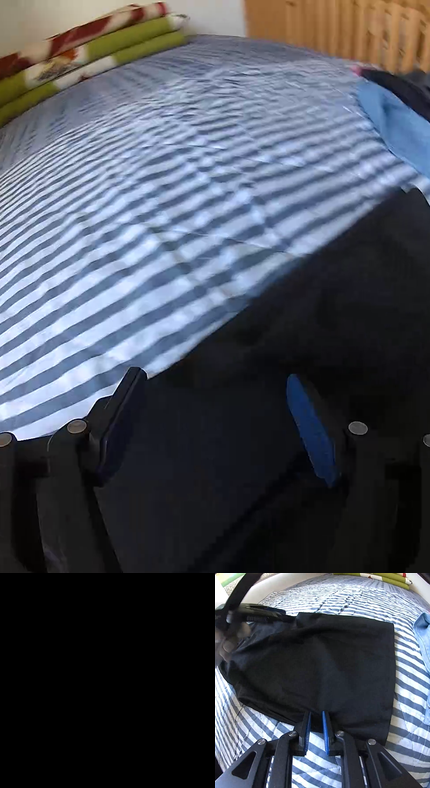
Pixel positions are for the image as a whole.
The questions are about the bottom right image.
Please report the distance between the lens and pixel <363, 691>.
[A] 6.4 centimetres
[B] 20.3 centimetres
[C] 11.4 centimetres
C
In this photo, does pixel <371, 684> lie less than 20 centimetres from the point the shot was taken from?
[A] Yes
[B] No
A
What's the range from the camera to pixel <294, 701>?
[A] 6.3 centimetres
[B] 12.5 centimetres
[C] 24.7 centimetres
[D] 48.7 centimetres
B
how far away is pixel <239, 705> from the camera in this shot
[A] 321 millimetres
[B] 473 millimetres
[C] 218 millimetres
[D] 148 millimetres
D
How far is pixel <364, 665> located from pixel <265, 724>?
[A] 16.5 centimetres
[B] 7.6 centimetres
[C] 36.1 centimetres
A
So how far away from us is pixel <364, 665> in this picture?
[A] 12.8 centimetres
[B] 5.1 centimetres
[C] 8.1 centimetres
A
